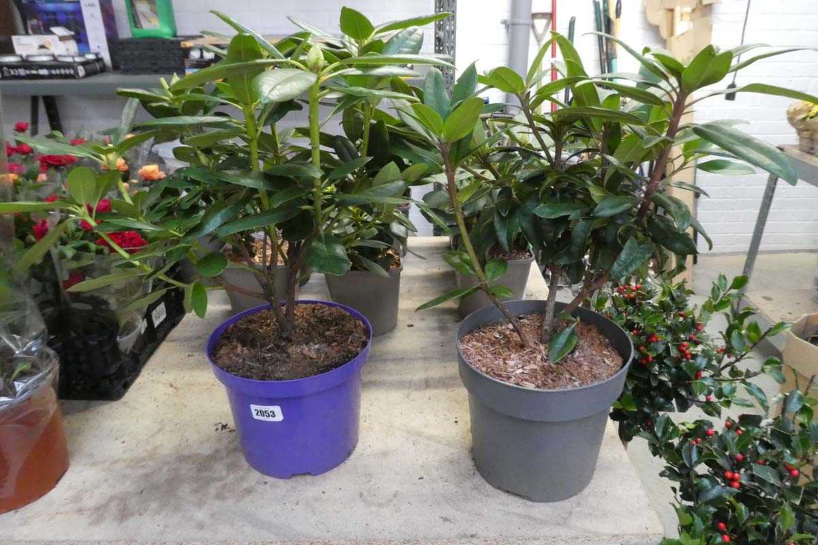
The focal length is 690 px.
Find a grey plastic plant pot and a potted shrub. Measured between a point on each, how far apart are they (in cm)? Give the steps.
Grey plastic plant pot: pixel (539, 417), depth ≈ 88.4 cm
Potted shrub: pixel (291, 210), depth ≈ 84.8 cm
Gap in the image plane ≈ 40.5 cm
Depth gap = 88.4 - 84.8 = 3.6 cm
Total distance = sqrt(gap in the image plane^2 + depth gap^2) = sqrt(40.5^2 + 3.6^2) = 40.7 cm
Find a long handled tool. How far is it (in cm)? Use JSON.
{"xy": [570, 39], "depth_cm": 251.0}
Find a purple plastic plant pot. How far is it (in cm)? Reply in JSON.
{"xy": [295, 411], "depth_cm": 93.5}
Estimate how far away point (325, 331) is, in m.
1.048
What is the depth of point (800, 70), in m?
2.780
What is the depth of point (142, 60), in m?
2.094
